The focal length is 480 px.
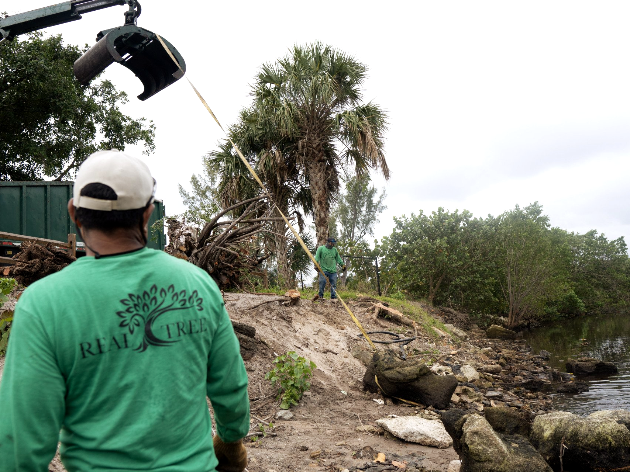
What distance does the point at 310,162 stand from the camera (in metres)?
15.1

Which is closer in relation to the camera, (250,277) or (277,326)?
(277,326)

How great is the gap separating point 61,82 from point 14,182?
6.15 meters

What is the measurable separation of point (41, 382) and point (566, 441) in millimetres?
5360

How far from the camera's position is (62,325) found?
1.27 m

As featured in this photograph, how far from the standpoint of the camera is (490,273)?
2642cm

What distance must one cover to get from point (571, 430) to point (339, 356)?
4.48 meters

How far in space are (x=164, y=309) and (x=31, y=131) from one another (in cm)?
1874

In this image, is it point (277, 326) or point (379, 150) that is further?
point (379, 150)

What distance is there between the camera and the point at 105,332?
1.32 m

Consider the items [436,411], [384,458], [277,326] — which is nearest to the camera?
[384,458]

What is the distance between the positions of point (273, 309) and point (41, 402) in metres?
8.00

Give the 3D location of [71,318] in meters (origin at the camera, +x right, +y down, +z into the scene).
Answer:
(-0.65, 0.22, 1.28)

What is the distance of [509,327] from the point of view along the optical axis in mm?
27648

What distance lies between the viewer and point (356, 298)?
47.4 feet

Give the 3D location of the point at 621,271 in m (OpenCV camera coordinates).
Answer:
(27.18, 3.19, 43.78)

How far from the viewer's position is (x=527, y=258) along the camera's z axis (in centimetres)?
2728

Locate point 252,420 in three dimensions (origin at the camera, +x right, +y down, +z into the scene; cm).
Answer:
(-69, 206, 538)

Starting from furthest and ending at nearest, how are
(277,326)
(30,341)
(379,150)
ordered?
(379,150) → (277,326) → (30,341)

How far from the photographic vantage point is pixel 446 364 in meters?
10.9

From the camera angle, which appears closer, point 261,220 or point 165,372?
point 165,372

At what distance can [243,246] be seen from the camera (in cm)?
830

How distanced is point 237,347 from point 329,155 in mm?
14141
